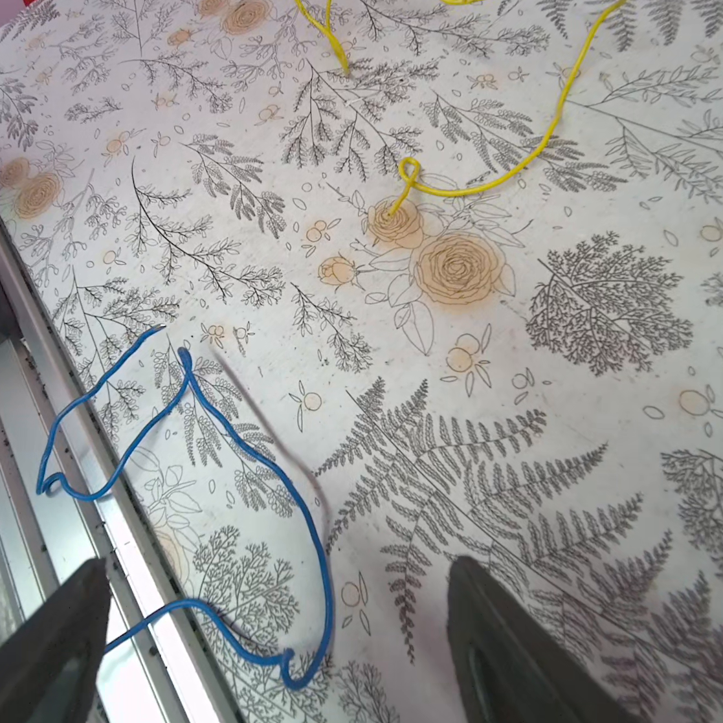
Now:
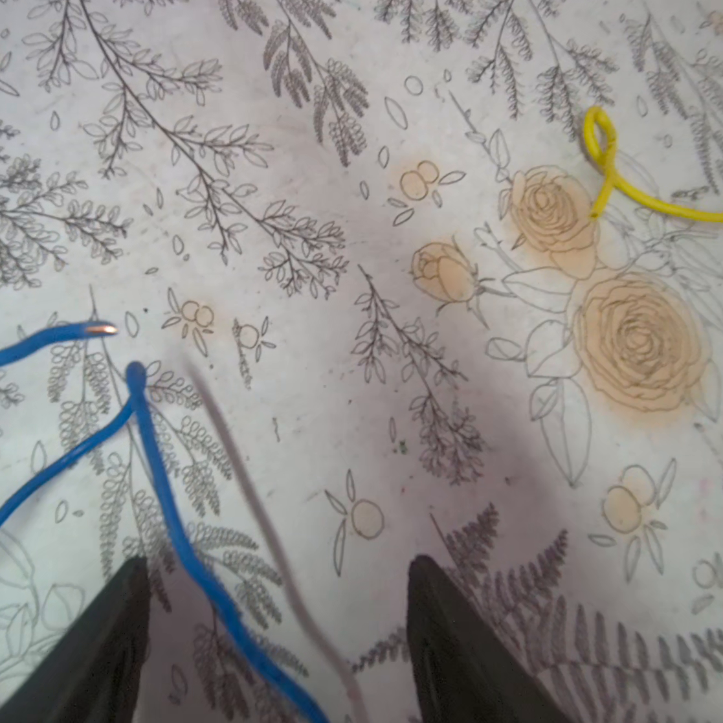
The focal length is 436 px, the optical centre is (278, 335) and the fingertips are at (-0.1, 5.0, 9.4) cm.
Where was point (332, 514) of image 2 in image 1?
[293, 403]
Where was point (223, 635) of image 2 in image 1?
[247, 471]
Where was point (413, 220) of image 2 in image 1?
[316, 251]
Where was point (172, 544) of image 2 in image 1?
[218, 435]
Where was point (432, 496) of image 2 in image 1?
[345, 382]
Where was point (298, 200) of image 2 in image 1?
[256, 263]
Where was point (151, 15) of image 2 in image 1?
[176, 207]
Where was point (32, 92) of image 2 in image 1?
[131, 260]
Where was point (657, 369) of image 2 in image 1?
[471, 279]
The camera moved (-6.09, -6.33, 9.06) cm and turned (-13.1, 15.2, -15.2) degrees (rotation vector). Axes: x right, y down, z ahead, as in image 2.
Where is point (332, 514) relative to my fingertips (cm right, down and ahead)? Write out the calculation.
Match in image 1: (293, 403)
Lens distortion: small
With the camera's turn undone = (293, 403) rotated by (13.1, -15.2, 15.2) degrees = (171, 290)
Shift in y = 290 - 514 = -224 px
Pixels from centre = 290 - 335 = -45 px
Depth = (focal length × move down - pixels from centre × move ahead) / shift = (436 × (-6.33) - (-45) × 9.06) / (-224) = (-2759.88 - (-407.7)) / (-224) = -2352.18 / (-224) = 10.5 cm
Right of the camera ≈ 1.3 cm
Down from the camera ≈ 4.0 cm
From the fingertips = (right, down, depth) - fingertips = (1.3, 4.0, 10.5) - (-0.1, 5.0, 9.4) = (1.4, -1.0, 1.1) cm
If I closed now, would that point be between the fingertips? maybe
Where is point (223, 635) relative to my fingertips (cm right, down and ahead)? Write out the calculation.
Match in image 1: (247, 471)
Lens distortion: small
With the camera's turn undone = (247, 471) rotated by (13.1, -15.2, 15.2) degrees = (107, 344)
Shift in y = 344 - 635 = -291 px
Pixels from centre = 344 - 335 = 9 px
Depth = (focal length × move down - pixels from centre × move ahead) / shift = (436 × (-6.33) - 9 × 9.06) / (-291) = (-2759.88 - 81.54) / (-291) = -2841.42 / (-291) = 9.8 cm
Right of the camera ≈ -1.2 cm
Down from the camera ≈ 6.3 cm
From the fingertips = (right, down, depth) - fingertips = (-1.2, 6.3, 9.8) - (-0.1, 5.0, 9.4) = (-1.1, 1.3, 0.4) cm
If I closed now, would that point be between the fingertips? maybe
